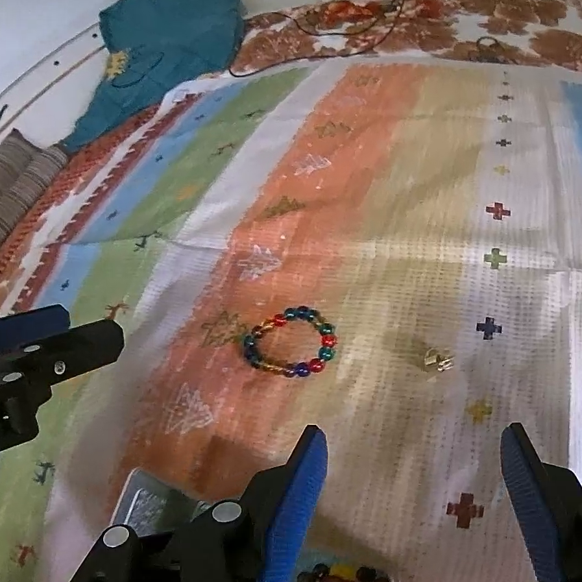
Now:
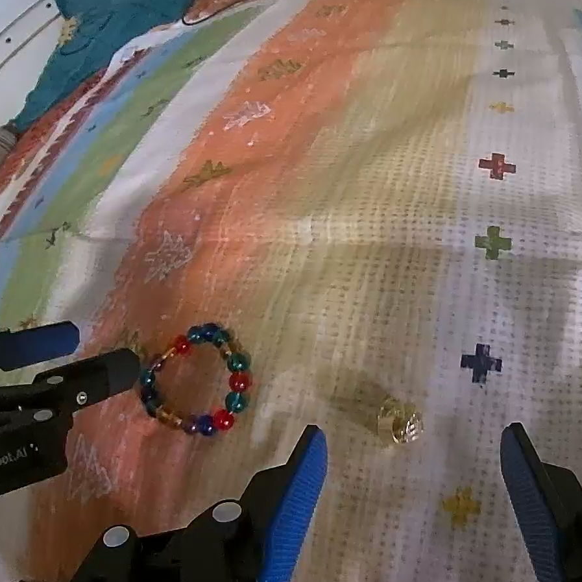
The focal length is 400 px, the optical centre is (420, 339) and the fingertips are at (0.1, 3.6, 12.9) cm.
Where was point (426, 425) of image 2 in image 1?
[456, 364]
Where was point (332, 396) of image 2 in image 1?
[394, 349]
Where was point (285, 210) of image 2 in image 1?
[354, 236]
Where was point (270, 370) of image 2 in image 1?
[350, 334]
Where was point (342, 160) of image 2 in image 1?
[392, 204]
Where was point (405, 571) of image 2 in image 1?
[443, 453]
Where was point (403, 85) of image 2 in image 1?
[431, 150]
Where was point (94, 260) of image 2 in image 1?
[189, 262]
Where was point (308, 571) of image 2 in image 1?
[375, 461]
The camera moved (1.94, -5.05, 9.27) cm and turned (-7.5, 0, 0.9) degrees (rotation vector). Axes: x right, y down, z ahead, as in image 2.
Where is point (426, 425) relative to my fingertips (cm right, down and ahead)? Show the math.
Match in image 1: (456, 364)
Lens distortion: small
With the camera's turn undone = (456, 364) rotated by (7.5, 0, -0.9) degrees = (456, 311)
Parallax in y = 311 − 425 = -114 px
Pixels from centre = 311 − 339 = -28 px
Depth = (focal length × move down − pixels from centre × move ahead) ÷ parallax = (400 × (-5.05) − (-28) × 9.27) ÷ (-114) = (-2020 − (-259.56)) ÷ (-114) = -1760.44 ÷ (-114) = 15.4 cm
Right of the camera = (x − centre x) × depth ÷ focal length = (426 − 420) × 15.4 ÷ 400 = 0.2 cm
Down from the camera = (y − centre y) × depth ÷ focal length = (425 − 339) × 15.4 ÷ 400 = 3.3 cm
From the fingertips = (right, down, depth) − fingertips = (0.2, 3.3, 15.4) − (0.1, 3.6, 12.9) = (0.1, -0.3, 2.5) cm
Between the fingers? no
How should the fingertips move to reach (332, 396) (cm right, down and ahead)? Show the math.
Match in image 1: (394, 349)
Lens distortion: small
With the camera's turn undone = (394, 349) rotated by (7.5, 0, -0.9) degrees = (394, 297)
Parallax in y = 297 − 396 = -99 px
Pixels from centre = 297 − 339 = -42 px
Depth = (focal length × move down − pixels from centre × move ahead) ÷ parallax = (400 × (-5.05) − (-42) × 9.27) ÷ (-99) = (-2020 − (-389.34)) ÷ (-99) = -1630.66 ÷ (-99) = 16.5 cm
Right of the camera = (x − centre x) × depth ÷ focal length = (332 − 420) × 16.5 ÷ 400 = -3.6 cm
Down from the camera = (y − centre y) × depth ÷ focal length = (396 − 339) × 16.5 ÷ 400 = 2.4 cm
From the fingertips = (right, down, depth) − fingertips = (-3.6, 2.4, 16.5) − (0.1, 3.6, 12.9) = (-3.7, -1.2, 3.6) cm
Between the fingers? no
